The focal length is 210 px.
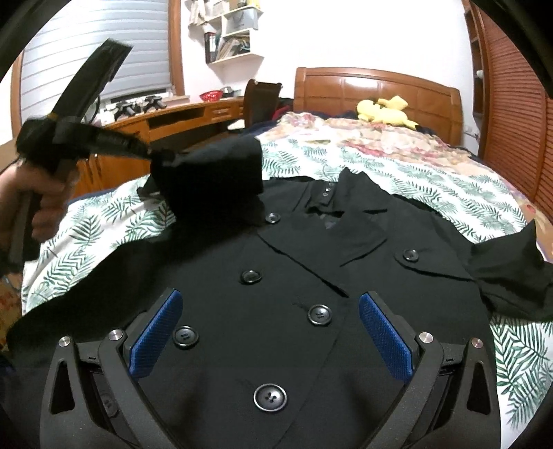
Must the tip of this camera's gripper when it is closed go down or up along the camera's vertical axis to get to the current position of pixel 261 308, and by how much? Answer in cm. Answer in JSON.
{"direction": "down", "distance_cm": 3.9}

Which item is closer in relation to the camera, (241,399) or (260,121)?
(241,399)

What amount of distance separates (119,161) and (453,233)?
1.331 m

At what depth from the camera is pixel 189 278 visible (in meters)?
0.224

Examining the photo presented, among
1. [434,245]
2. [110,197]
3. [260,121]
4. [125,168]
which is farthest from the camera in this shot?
[260,121]

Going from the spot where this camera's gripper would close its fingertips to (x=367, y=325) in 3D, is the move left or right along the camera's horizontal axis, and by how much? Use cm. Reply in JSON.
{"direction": "right", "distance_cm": 5.1}

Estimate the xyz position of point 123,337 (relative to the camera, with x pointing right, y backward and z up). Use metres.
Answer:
(-0.060, -0.063, -0.044)

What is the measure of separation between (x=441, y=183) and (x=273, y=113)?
51.63 inches

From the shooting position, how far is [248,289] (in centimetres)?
21.5

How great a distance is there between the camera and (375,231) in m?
0.279

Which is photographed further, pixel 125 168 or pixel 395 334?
pixel 125 168

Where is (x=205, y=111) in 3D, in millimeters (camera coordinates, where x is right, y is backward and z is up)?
(-488, -1359, 885)

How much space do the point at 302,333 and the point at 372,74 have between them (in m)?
1.884

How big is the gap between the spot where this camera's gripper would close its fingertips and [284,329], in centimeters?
6.7

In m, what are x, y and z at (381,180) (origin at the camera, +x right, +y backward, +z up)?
(0.284, -0.485, 0.125)

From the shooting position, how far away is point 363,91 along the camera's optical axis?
1.307 metres

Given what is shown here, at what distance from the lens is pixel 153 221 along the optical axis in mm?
349

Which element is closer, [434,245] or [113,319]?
[113,319]

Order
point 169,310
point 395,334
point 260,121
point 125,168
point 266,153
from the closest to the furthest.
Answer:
point 395,334 < point 169,310 < point 266,153 < point 125,168 < point 260,121

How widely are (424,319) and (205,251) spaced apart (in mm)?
265

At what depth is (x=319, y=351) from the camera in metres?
0.149

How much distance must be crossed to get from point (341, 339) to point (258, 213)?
0.226m

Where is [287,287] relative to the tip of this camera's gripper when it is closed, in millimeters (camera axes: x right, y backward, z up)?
(17, -88, -24)

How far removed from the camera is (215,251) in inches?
10.37

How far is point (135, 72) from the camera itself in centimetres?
106.7

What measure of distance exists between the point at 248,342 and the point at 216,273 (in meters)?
0.095

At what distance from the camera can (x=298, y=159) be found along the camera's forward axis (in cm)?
63.2
